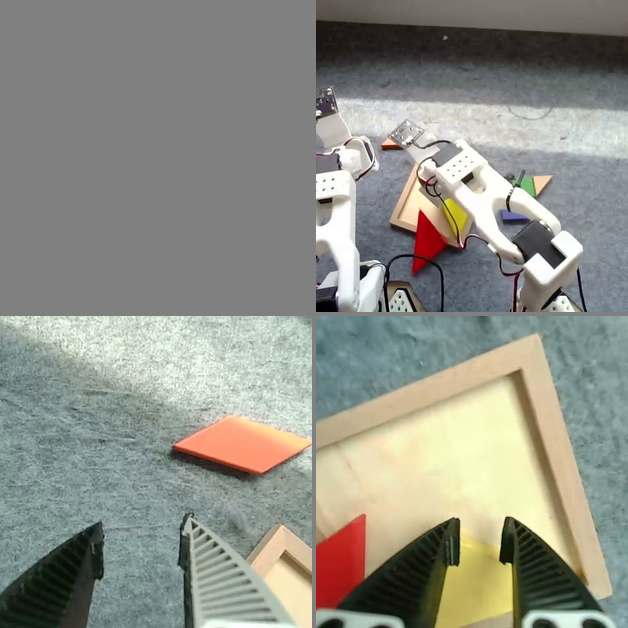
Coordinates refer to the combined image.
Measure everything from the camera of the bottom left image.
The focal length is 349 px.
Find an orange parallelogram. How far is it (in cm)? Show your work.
Position in the image: (242, 443)
Edge pixels: (235, 468), (250, 421)
Apparent size = √((250 - 235)² + (468 - 421)²) = 49 px
Physical size ≈ 2.6 cm
Distance = focal length · physical size / apparent size = 349 · 2.6 / 49 = 18.5 cm
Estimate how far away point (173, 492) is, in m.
0.188
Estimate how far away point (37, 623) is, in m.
0.085
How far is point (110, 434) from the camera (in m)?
0.187
